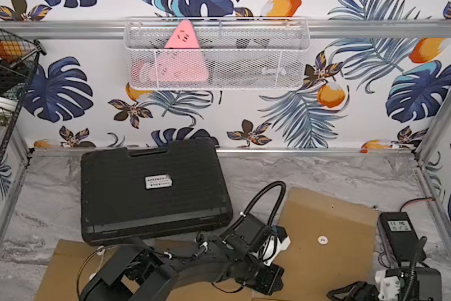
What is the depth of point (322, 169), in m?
1.198
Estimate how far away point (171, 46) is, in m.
0.916
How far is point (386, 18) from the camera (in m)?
0.952
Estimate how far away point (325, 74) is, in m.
1.075
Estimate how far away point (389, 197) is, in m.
1.140
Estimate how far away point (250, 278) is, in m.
0.855
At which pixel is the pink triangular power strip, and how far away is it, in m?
(181, 60), 0.930 m
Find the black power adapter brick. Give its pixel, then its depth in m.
(405, 244), 1.020 m
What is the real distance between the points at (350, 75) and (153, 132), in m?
0.563
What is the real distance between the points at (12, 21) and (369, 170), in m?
1.003
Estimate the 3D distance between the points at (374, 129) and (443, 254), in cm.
41.1
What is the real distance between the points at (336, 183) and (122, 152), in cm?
59.7
